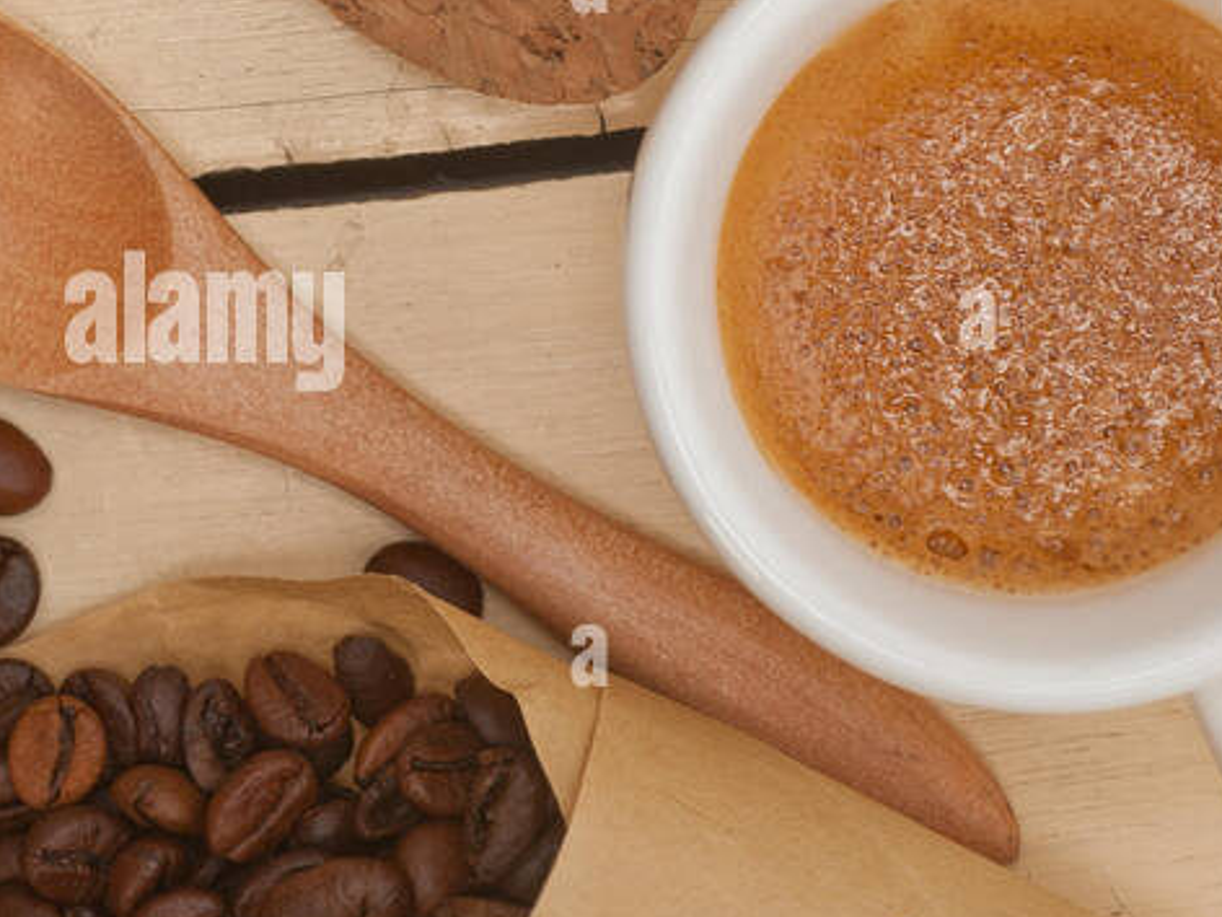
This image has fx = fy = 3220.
Prompt: Can u tell how long the spoon handle at (651, 610) is
No need to be exact.
Response: Approx. 7 cm

Prompt: From the camera, how far is the spoon handle at (651, 610)? No need to be exact.
Response: Approx. 30 cm

Prompt: Is the breadth of the spoon handle at (651, 610) smaller than 3 cm?
Response: Yes

